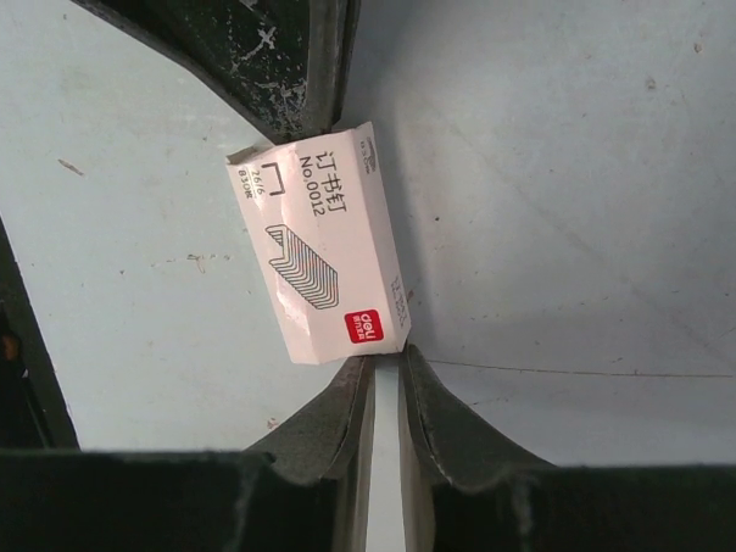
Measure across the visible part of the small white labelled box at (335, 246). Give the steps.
Physical size ≈ 3.2 cm
Edge pixels: (259, 263), (392, 235)
Apparent size = √((392 − 259)² + (263 − 235)²) = 136 px
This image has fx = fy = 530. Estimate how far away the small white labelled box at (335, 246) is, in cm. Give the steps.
Depth = focal length × physical size / apparent size = 530 × 3.2 / 136 = 12.5 cm
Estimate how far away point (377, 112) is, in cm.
12.3
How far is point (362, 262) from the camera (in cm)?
12.1
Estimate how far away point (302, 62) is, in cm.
9.2
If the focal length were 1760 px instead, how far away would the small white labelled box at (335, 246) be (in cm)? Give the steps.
Depth = focal length × physical size / apparent size = 1760 × 3.2 / 136 = 41.4 cm
